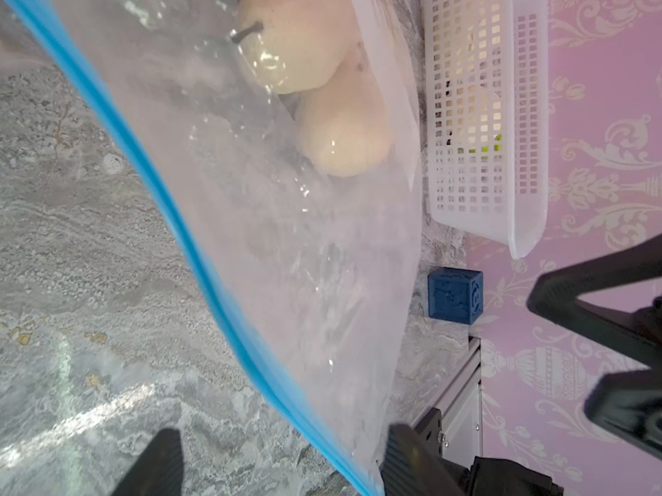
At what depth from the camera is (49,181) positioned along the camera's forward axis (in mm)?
175

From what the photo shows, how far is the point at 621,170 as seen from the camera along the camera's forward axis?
620mm

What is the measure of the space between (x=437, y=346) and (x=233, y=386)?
382 millimetres

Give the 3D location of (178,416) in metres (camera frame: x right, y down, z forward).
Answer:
(-0.092, 0.093, 0.245)

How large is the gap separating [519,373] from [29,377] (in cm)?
74.0

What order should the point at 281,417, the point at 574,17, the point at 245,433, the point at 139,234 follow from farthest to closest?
the point at 574,17, the point at 281,417, the point at 245,433, the point at 139,234

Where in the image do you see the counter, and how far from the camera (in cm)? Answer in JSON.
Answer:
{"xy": [441, 359], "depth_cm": 61.3}

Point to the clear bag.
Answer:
(275,244)

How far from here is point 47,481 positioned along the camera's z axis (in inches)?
7.32

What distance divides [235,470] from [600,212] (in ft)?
1.992

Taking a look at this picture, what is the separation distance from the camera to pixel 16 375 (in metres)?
0.171

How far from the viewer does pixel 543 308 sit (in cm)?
16.0

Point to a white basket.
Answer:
[523, 61]

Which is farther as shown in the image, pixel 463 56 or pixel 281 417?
pixel 463 56

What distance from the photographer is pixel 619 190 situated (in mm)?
626

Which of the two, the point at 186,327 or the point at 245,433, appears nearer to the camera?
the point at 186,327

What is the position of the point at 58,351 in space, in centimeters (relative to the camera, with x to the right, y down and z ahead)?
(-12.8, 4.5, 18.5)

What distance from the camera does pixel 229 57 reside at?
25.3 centimetres

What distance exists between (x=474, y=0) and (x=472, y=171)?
0.173m

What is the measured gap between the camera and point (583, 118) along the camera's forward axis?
0.631 metres
